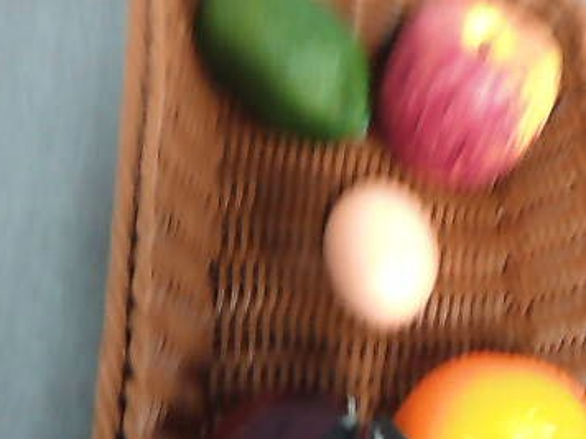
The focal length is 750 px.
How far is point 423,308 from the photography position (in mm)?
313

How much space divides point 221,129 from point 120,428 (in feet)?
0.486

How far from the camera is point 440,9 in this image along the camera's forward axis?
0.298 m

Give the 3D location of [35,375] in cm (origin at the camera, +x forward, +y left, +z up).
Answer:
(28.5, 9.4, -5.8)

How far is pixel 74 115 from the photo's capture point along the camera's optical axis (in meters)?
0.333

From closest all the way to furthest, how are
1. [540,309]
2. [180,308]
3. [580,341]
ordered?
[180,308] < [580,341] < [540,309]

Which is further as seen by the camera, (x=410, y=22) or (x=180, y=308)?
(x=410, y=22)

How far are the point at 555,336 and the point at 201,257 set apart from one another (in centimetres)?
14.6

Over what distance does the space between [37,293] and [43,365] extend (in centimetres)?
2.9

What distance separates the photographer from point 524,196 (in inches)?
12.95

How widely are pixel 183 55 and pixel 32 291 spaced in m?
0.108

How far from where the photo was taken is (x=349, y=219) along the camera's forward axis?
288 millimetres

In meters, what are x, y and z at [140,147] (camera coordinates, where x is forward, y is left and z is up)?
(0.264, 0.051, 0.024)

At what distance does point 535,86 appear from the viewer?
0.941ft

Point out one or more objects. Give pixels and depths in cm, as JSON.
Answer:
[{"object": "green fruit", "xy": [280, 48], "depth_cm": 29.3}, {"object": "egg", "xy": [382, 252], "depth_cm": 27.8}, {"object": "apple", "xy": [469, 87], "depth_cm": 28.0}]

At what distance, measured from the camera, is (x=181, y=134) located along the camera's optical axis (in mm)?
289

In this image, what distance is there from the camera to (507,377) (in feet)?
0.805
